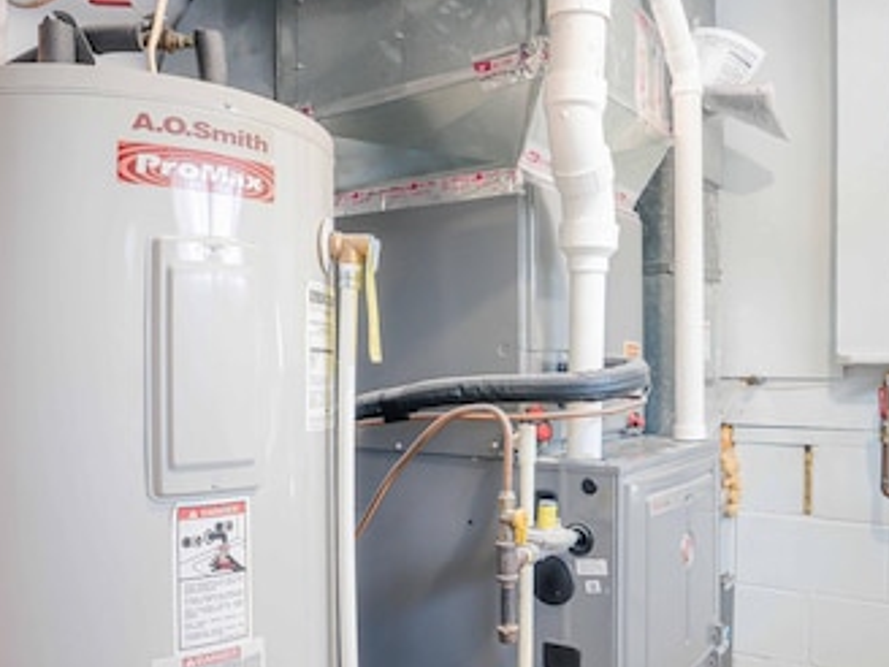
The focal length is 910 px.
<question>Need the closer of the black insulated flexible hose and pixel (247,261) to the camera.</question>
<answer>Pixel (247,261)</answer>
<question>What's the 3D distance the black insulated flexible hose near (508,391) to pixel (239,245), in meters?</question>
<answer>0.49 m</answer>
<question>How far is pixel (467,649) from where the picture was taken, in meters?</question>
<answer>1.53 m</answer>
